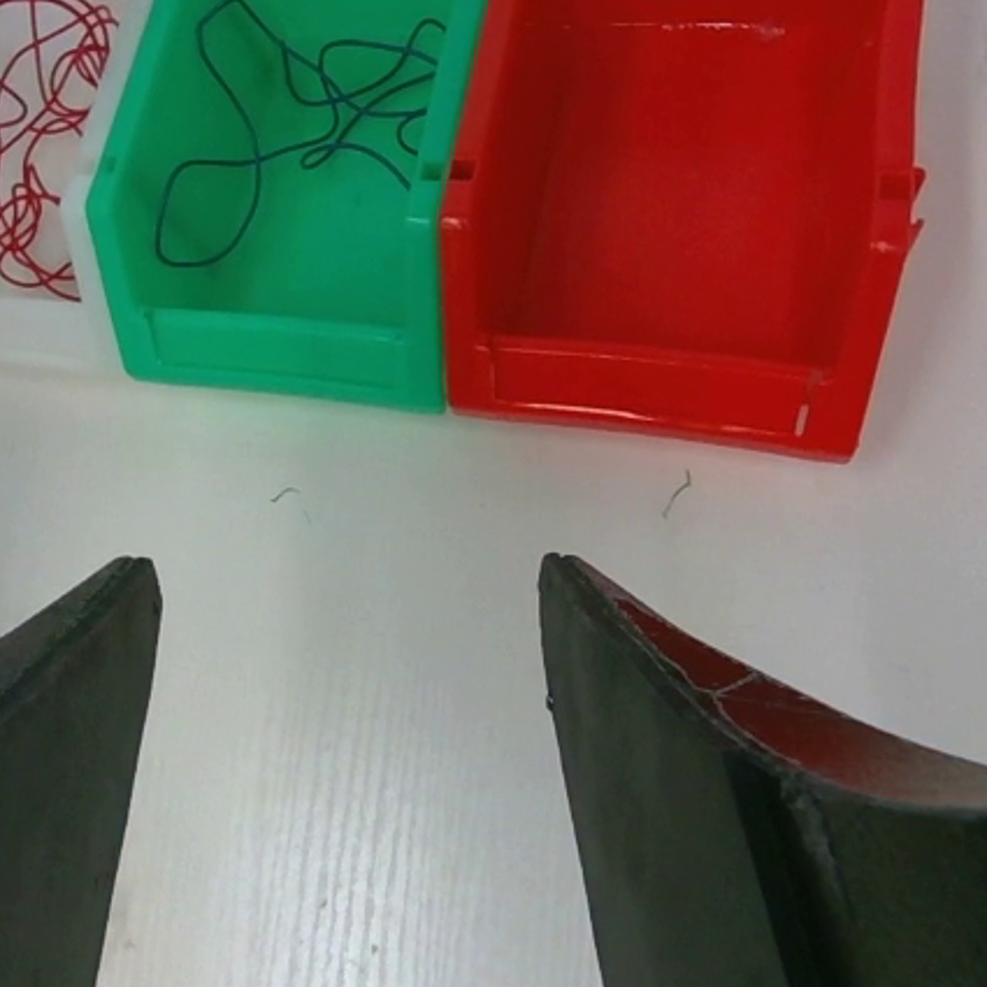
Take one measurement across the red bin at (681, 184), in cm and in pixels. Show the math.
Actual size ≈ 12.1 cm
Opposite edges: (463, 126), (920, 184)
Size in the image = sqrt((920 - 463)^2 + (184 - 126)^2) = 461 px
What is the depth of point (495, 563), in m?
0.33
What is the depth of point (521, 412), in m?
0.31
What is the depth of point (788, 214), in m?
0.34
